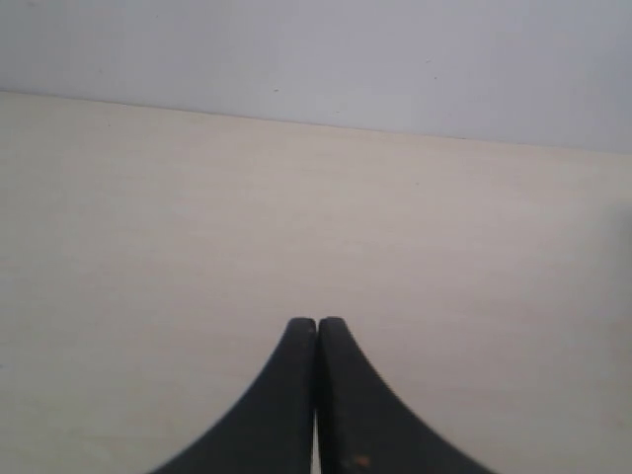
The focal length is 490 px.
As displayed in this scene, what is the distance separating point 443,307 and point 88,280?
277 mm

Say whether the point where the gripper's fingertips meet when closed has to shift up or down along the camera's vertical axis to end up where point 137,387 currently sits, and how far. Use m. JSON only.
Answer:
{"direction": "down", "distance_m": 0.072}

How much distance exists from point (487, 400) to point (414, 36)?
16.67 inches

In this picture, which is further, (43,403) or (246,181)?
(246,181)

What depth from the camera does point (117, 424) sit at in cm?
28.5

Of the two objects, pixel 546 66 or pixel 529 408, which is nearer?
pixel 529 408

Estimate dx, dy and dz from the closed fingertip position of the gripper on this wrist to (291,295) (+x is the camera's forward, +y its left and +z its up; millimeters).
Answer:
(261, 19, -28)

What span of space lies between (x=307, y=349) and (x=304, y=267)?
1.025 feet

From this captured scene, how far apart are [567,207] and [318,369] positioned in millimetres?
495

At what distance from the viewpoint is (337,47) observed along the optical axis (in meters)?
0.596

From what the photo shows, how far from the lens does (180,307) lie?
36.3 cm

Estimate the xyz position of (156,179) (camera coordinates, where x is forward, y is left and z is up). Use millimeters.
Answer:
(512, 166, 40)

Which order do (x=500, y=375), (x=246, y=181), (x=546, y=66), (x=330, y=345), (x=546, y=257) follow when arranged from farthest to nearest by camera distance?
(x=546, y=66) > (x=246, y=181) > (x=546, y=257) > (x=500, y=375) > (x=330, y=345)

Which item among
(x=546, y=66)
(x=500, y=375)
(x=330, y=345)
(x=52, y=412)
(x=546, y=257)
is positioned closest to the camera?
(x=330, y=345)

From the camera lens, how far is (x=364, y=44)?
59.1 centimetres

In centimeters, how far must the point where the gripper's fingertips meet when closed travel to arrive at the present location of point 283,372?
3.3

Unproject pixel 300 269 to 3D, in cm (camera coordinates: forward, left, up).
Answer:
(40.7, 1.2, -4.3)

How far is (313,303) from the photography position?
0.375 metres

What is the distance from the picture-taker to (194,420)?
29.0 cm

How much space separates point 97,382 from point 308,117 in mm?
440

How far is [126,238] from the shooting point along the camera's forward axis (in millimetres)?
427

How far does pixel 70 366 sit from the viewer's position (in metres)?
0.315

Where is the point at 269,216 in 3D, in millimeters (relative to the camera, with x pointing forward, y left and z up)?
(467, 44, 1)

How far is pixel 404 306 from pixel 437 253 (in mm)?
81

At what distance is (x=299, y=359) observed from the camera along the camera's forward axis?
9.3 centimetres

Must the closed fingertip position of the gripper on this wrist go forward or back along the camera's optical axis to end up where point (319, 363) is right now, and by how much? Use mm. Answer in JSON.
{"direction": "back", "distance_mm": 23}

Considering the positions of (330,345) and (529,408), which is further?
(529,408)
